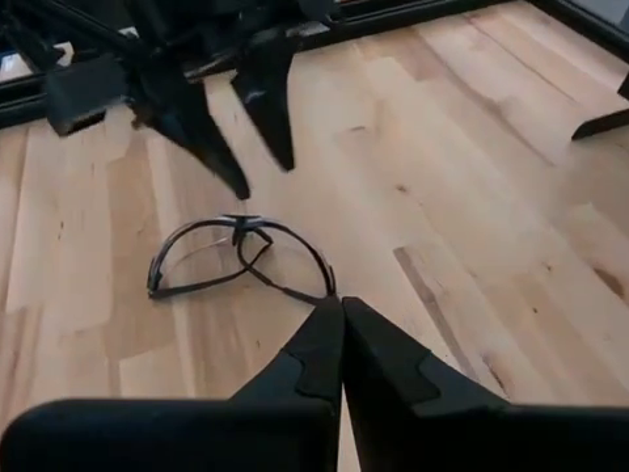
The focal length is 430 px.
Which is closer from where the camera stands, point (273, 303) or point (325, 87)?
point (273, 303)

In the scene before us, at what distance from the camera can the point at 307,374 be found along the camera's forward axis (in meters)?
0.065

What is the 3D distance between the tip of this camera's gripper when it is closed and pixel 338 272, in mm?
226

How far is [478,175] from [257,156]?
0.696ft

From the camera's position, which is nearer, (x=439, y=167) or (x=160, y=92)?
(x=160, y=92)

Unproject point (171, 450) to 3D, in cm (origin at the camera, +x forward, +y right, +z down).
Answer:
(3.5, -1.2, 1.8)

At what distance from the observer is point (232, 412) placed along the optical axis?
1.33 inches

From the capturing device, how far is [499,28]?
55.2 cm

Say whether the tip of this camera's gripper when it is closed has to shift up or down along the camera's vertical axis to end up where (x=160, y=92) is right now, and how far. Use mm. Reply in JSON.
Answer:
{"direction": "up", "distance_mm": 93}

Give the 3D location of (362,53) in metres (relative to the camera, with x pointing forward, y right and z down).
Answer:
(0.536, 0.060, -0.231)

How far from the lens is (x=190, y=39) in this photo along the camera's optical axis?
0.226 metres

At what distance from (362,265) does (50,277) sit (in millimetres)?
260

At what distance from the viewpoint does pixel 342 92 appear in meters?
0.486

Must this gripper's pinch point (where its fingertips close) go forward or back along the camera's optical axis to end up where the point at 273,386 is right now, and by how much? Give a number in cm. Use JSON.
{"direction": "back", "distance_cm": 4.9}

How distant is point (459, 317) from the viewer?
0.304m

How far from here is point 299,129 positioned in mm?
449

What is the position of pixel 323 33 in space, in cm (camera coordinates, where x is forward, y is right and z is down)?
(54.2, 1.0, -25.9)

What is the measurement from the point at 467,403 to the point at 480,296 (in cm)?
27.6

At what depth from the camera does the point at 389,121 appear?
44.8cm

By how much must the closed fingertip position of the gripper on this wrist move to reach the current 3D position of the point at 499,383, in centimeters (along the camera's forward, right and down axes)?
(16.5, 11.2, 7.6)

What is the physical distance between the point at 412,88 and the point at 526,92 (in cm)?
12.1

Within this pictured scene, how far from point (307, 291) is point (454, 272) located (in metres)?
0.114

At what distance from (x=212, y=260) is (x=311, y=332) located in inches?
10.98

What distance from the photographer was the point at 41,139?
0.469 metres

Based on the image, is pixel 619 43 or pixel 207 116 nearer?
pixel 207 116

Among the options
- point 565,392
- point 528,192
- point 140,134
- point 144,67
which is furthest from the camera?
point 140,134

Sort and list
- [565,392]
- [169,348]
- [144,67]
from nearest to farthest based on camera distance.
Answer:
[144,67]
[565,392]
[169,348]
